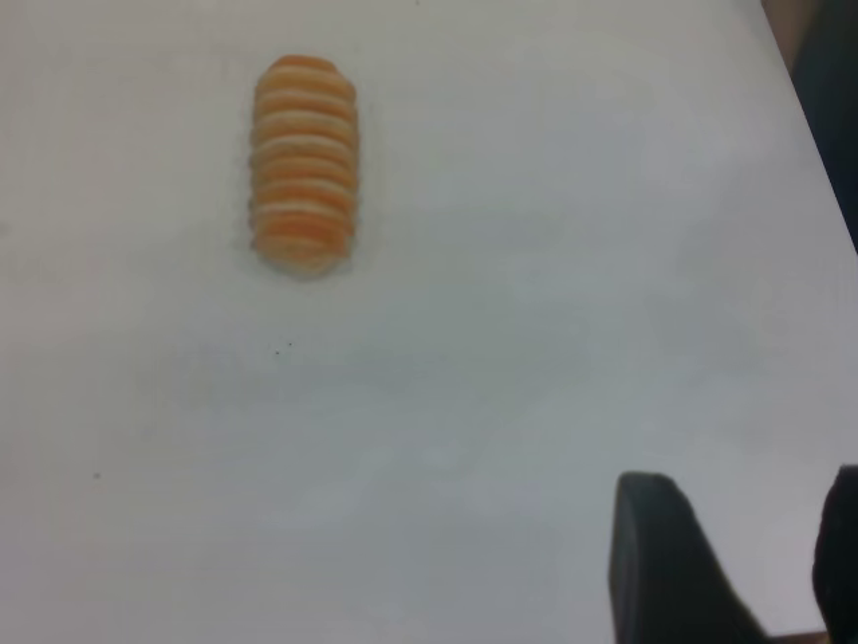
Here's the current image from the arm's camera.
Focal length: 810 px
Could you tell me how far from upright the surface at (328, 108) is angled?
68 deg
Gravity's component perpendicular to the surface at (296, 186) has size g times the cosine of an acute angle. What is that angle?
1 deg
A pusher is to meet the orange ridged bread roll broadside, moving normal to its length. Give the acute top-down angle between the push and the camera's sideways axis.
4 deg
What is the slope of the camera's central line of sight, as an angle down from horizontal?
64 deg
